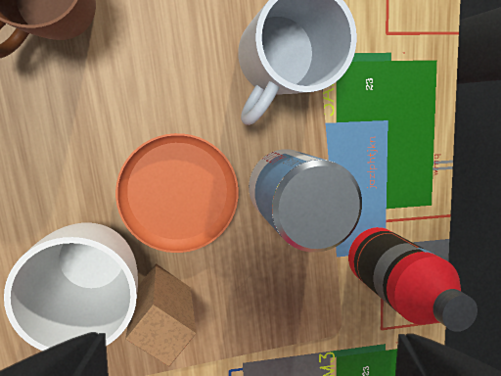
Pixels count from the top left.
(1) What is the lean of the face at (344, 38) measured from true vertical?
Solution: 0 deg
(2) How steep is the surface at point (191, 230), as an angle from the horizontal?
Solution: 0 deg
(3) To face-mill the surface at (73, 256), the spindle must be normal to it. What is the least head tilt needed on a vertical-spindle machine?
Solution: 0 deg
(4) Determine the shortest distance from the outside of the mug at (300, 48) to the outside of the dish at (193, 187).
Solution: 1.5 inches
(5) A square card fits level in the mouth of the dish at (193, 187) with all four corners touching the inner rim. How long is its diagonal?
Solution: 4.3 inches
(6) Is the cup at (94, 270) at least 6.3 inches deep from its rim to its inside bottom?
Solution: no
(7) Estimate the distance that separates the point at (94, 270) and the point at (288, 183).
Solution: 8.5 inches
